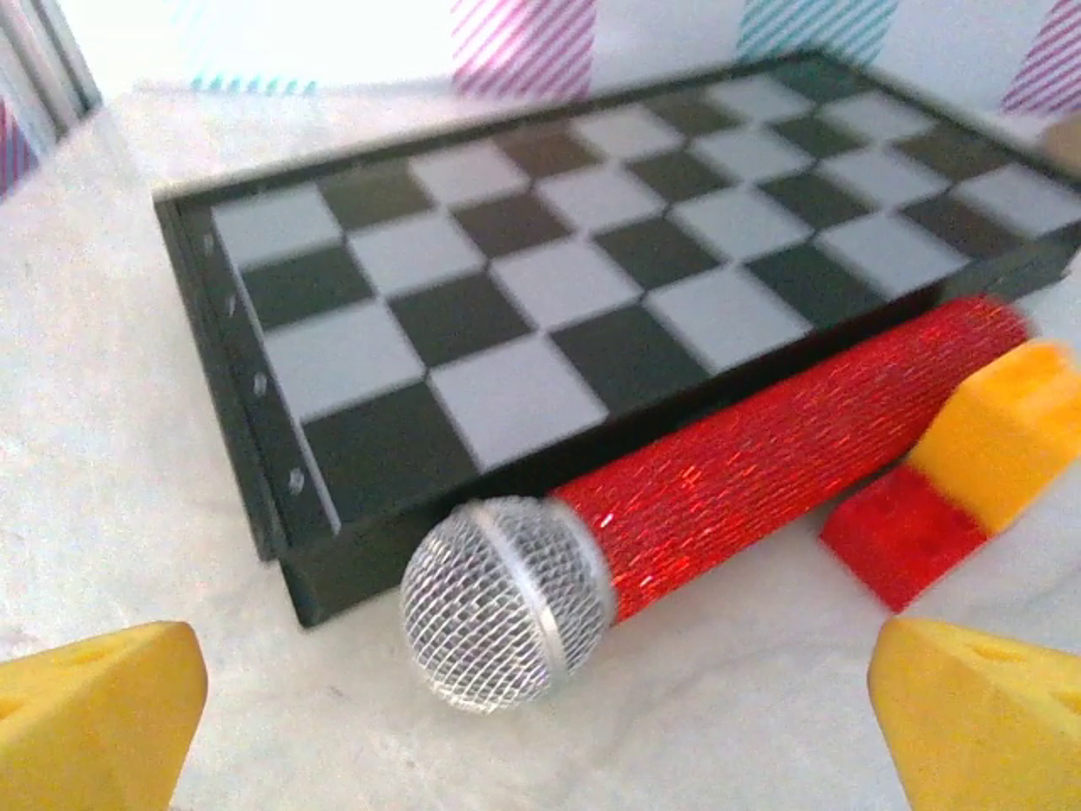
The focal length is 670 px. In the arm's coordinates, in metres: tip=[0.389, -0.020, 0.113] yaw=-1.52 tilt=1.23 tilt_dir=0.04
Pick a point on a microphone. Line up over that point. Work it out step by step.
Microphone: at (507, 600)
Spot straight below the gripper: (526, 771)
Gap right in the image ~ -0.004 m
Gap up in the image ~ 0.032 m
Image right, in the arm's axes = (cos(yaw), sin(yaw)) = (cos(-1.52), sin(-1.52)) = (0.051, -0.999)
Image up, in the arm's axes = (-sin(yaw), cos(yaw)) = (0.999, 0.051)
Move = gap right * image right + gap up * image up = -0.004 * (0.051, -0.999) + 0.032 * (0.999, 0.051) = (0.032, 0.006) m
Target = tip + move = (0.389, -0.020) + (0.032, 0.006) = (0.421, -0.014) m
Distance to move = sqrt(0.032**2 + 0.006**2) = 0.033 m
Lined up before moving (within 0.02 m)? 0.033 >= 0.02, so no
